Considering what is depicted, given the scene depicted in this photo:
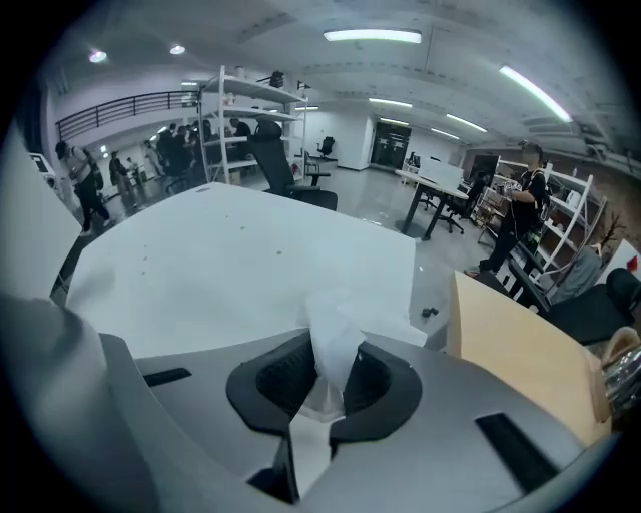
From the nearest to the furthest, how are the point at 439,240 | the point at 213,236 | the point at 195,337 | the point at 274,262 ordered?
1. the point at 195,337
2. the point at 274,262
3. the point at 213,236
4. the point at 439,240

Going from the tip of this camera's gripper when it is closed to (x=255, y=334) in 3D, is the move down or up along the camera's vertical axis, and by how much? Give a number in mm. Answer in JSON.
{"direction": "down", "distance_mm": 21}

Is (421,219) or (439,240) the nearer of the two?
(439,240)

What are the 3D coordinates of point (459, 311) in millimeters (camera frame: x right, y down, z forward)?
(183, 78, 163)

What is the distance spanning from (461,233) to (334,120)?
19.996 ft

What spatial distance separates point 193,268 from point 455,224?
3380mm

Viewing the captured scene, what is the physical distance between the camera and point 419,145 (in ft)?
14.532

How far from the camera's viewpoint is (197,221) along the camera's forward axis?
27.0 centimetres

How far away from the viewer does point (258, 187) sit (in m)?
2.383

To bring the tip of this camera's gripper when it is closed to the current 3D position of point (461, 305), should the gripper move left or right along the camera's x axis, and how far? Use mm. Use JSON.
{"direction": "right", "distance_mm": 201}

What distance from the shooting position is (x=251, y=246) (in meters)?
0.221

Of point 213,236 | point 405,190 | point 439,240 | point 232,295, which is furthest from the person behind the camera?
point 405,190

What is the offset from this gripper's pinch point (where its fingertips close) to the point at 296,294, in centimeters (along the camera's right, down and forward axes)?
(-2.7, -0.9, 5.8)

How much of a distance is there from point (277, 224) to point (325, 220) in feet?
0.310

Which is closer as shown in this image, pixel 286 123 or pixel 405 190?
pixel 286 123

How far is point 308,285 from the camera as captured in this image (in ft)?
0.579

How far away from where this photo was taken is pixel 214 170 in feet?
6.033

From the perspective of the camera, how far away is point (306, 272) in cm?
19.3

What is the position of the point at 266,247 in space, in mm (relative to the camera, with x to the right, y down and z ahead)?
(-93, -11, 223)

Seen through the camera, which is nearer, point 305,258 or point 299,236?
point 305,258

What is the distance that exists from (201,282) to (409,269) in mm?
290

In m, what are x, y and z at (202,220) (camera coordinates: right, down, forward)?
(-0.275, -0.075, 0.275)

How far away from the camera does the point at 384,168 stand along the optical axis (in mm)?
5686

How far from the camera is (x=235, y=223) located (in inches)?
10.69

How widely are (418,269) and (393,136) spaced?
619.6 centimetres

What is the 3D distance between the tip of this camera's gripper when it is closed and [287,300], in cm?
6.2

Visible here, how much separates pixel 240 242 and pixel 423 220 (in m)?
2.909
